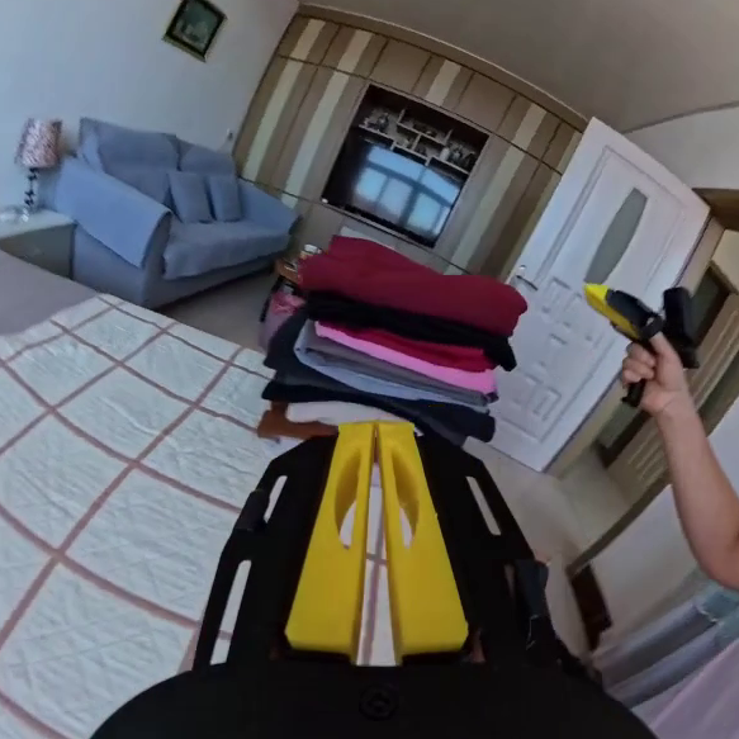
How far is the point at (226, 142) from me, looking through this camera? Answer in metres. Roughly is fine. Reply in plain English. From where the picture was taken, the point at (226, 142) is about 3.3 m away.
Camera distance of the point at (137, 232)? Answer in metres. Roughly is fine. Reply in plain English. The depth of the point at (137, 232) is 1.5 m.
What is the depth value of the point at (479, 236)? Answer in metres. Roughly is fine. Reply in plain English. The photo places the point at (479, 236) at a depth of 3.6 m.
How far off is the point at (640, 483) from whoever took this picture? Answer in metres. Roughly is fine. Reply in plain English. The point at (640, 483) sits 2.7 m from the camera.
